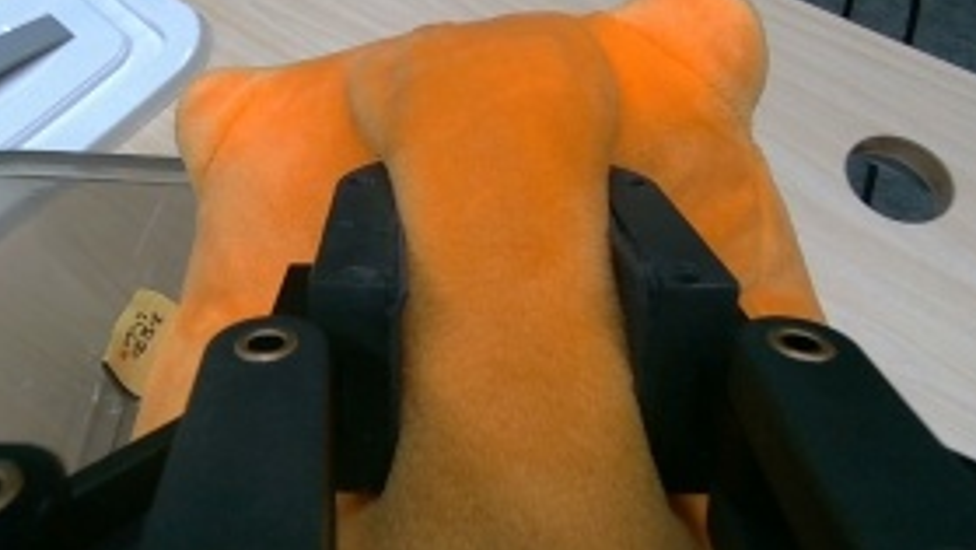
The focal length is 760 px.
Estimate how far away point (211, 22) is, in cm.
44.8
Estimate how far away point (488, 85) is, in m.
0.126
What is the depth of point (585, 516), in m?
0.076
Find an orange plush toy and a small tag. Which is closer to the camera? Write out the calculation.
Orange plush toy: pixel (494, 106), depth ≈ 11.9 cm
Small tag: pixel (145, 317), depth ≈ 34.8 cm
Compare the depths: 11.9 < 34.8
Closer: orange plush toy
